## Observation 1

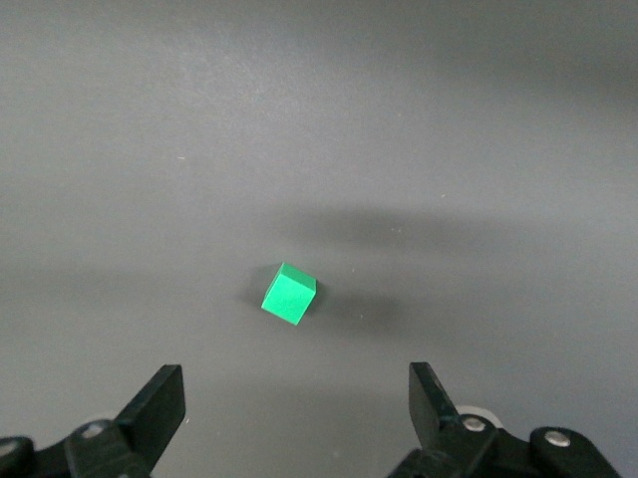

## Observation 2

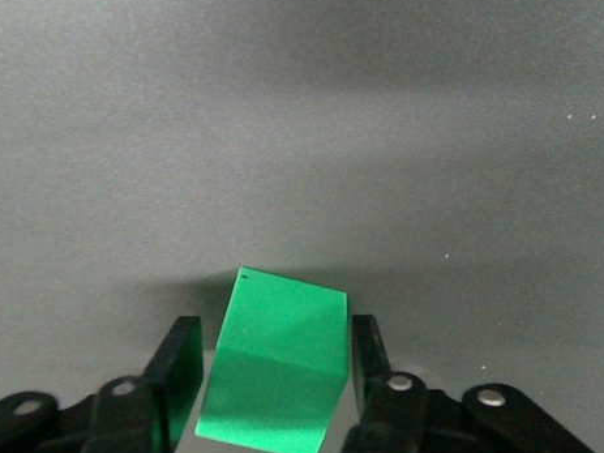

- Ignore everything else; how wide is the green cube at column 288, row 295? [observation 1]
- about 0.038 metres
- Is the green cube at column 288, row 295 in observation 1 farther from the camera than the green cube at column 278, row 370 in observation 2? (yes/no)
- yes
